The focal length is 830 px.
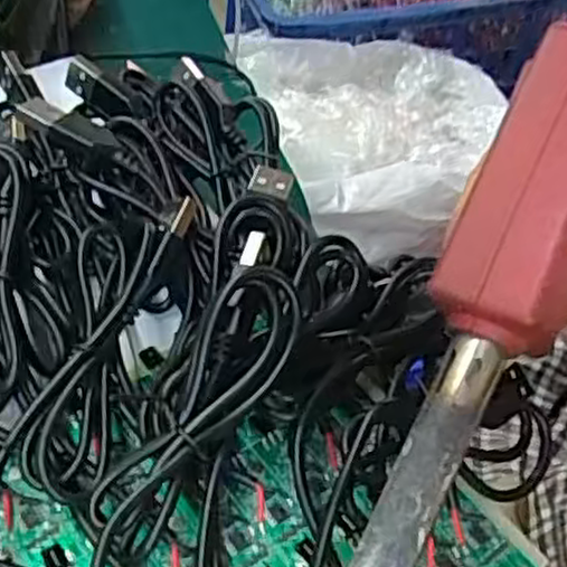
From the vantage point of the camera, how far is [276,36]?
3.309 feet

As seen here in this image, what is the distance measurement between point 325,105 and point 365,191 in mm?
131

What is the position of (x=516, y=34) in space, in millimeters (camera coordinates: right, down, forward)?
(321, -344, 1152)

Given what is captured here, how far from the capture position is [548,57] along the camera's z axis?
20.4 cm

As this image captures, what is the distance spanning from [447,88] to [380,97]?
9.0 cm

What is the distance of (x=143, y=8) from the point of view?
0.44 metres

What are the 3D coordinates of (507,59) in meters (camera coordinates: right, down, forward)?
(0.311, -0.312, 1.164)

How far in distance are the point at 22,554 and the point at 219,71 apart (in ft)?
0.86

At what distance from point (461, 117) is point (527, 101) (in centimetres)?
83.9

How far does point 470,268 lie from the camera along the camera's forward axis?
0.19 meters

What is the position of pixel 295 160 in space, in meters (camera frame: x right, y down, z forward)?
(0.013, -0.127, 0.859)

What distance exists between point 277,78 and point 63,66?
62.9 centimetres

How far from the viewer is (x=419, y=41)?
110.5 cm

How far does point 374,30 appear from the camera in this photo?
1.07m

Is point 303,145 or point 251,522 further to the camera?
point 303,145

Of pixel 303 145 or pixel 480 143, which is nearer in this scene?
pixel 303 145

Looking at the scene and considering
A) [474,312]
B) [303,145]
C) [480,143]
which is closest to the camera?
[474,312]

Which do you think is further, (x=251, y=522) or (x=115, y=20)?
(x=115, y=20)

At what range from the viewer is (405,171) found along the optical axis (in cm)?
85.8

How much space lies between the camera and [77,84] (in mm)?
279

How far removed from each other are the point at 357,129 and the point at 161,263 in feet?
2.31

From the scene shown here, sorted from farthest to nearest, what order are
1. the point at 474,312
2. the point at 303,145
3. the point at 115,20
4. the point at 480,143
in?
the point at 480,143 → the point at 303,145 → the point at 115,20 → the point at 474,312

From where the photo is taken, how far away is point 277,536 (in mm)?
225
